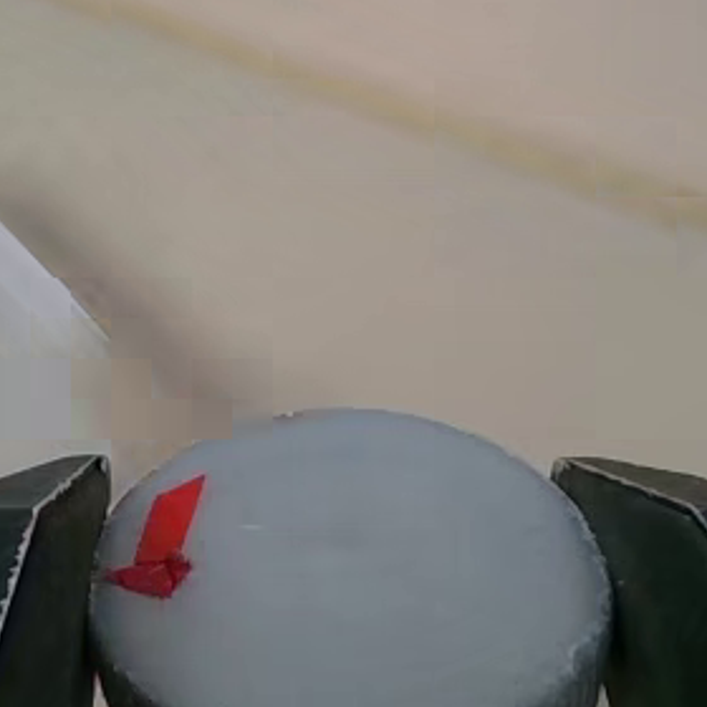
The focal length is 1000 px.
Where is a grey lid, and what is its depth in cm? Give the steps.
Pixel: (352, 614)
Opposite edges: (92, 624), (609, 624)
Span in pixels = 609 - 92 = 517 px
Physical span: about 4.3 cm
Distance from the camera = focal length * physical span / span in pixels = 1000 * 4.3 / 517 = 8.3 cm
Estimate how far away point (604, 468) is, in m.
0.095
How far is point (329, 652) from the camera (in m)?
0.080
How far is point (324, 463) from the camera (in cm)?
10.0
